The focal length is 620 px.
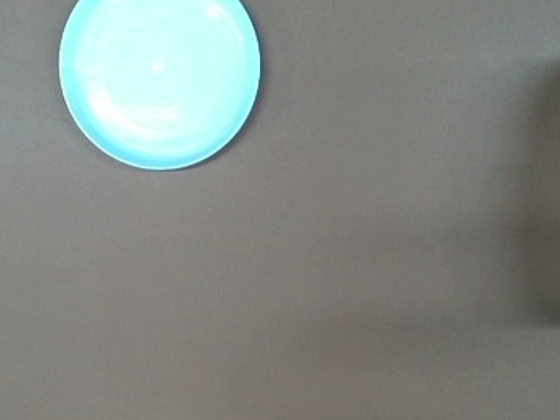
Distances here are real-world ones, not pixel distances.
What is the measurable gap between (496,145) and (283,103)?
20.5 centimetres

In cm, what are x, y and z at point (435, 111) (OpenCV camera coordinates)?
(14.4, -9.1, 60.6)

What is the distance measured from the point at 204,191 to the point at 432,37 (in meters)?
0.254

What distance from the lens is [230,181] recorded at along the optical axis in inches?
23.80

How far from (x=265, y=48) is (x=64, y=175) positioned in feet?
0.743

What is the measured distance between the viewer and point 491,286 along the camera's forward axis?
24.42 inches

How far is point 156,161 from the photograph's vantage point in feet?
1.935

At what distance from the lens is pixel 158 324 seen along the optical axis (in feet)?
2.010

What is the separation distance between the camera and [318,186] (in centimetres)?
60.8

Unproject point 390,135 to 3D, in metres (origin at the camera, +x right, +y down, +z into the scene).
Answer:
(0.103, -0.069, 0.606)

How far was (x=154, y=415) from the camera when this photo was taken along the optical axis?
61.9 centimetres

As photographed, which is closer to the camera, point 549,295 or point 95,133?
point 95,133

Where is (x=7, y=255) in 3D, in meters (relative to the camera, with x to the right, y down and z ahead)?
(-0.273, 0.045, 0.603)

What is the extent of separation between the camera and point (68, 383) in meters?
0.614

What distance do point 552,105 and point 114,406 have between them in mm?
519

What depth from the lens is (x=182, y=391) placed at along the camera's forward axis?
61.8 cm

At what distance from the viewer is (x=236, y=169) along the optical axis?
1.981 ft

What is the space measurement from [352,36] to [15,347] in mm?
451
